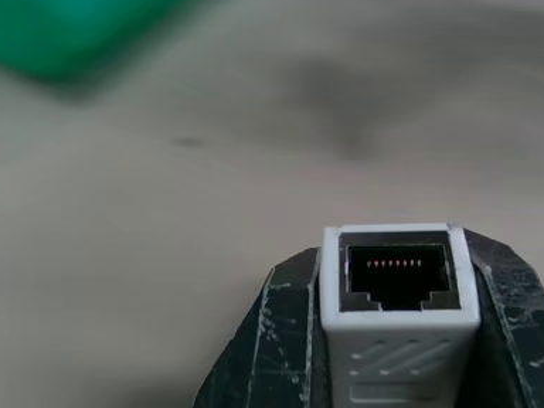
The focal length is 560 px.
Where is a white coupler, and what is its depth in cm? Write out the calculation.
Location: (395, 319)
Opposite edges: (326, 334), (476, 329)
Apparent size = sqrt((476 - 326)^2 + (334 - 329)^2) = 150 px
True size: about 1.9 cm
Distance from the camera = focal length * true size / apparent size = 560 * 1.9 / 150 = 7.1 cm
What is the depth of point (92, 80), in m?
0.16
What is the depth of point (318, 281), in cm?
8.0
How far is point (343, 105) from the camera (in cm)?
15.6
